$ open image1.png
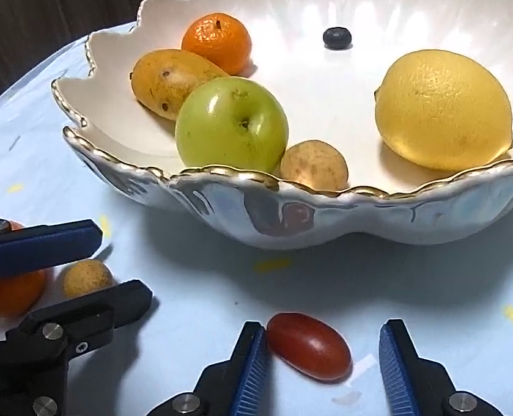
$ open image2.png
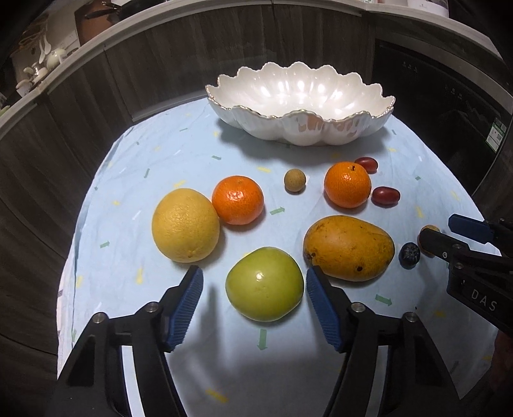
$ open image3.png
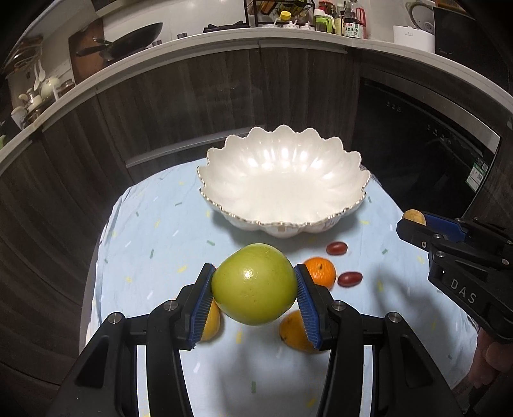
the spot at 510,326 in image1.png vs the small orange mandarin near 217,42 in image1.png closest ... the spot at 510,326 in image1.png
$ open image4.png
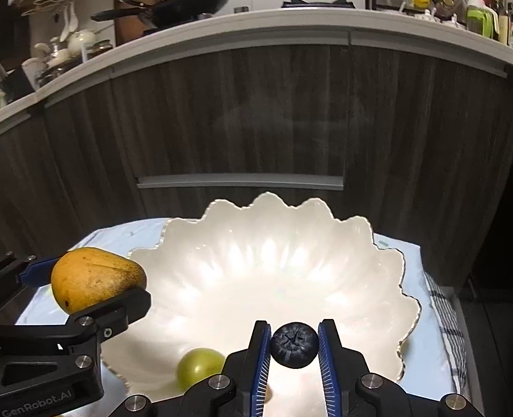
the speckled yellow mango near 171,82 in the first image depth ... 7.1 inches
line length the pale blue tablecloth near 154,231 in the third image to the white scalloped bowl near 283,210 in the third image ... 8.8 inches
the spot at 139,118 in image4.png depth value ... 26.3 inches
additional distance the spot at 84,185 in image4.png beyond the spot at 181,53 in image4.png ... 11.3 inches
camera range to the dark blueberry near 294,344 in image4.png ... 4.1 inches
